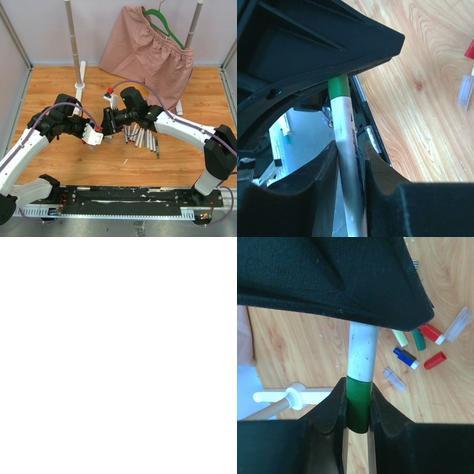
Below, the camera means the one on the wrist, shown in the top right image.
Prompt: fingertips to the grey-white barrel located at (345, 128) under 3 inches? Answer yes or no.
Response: yes

